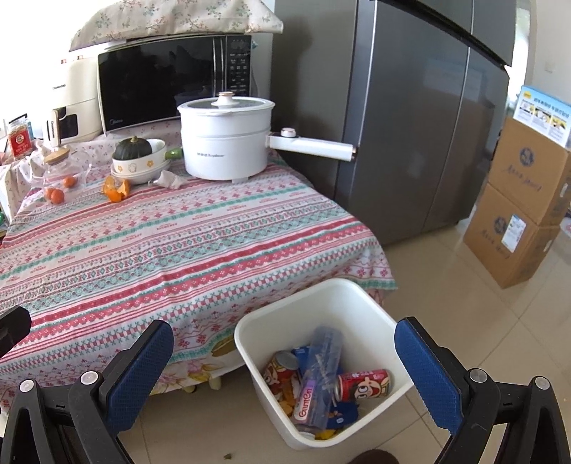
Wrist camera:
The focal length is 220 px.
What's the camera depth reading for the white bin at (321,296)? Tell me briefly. It's 410 mm away.
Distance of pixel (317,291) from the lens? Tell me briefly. Approximately 392 mm.
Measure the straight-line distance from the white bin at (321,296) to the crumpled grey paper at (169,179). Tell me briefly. I get 425 mm.
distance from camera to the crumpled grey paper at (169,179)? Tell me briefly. I'd estimate 527 mm.
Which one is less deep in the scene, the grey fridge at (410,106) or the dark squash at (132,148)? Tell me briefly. It looks like the dark squash is nearer.
